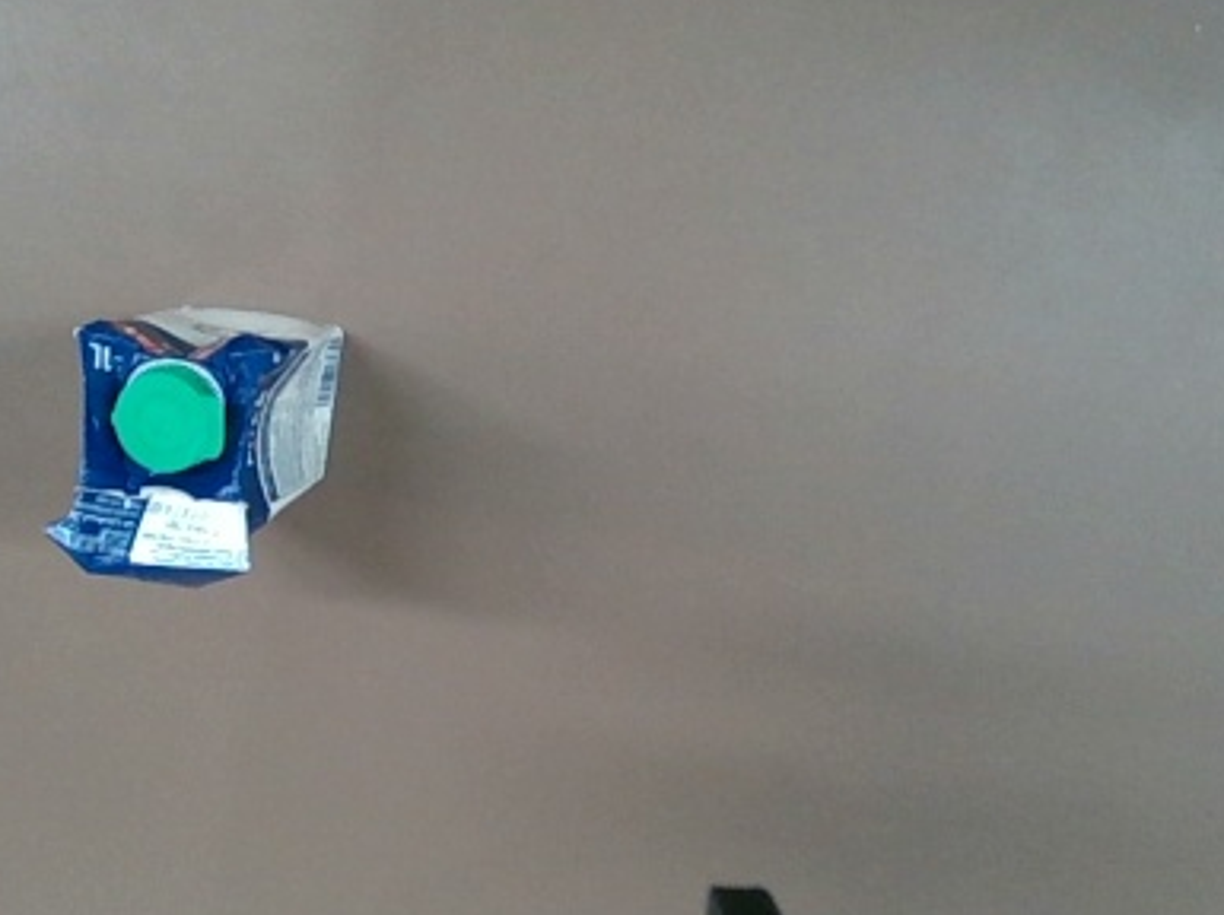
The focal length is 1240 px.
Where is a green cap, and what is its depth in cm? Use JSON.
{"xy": [170, 401], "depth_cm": 36.7}
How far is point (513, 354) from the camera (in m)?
0.559
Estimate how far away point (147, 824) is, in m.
0.596
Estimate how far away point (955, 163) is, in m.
0.543
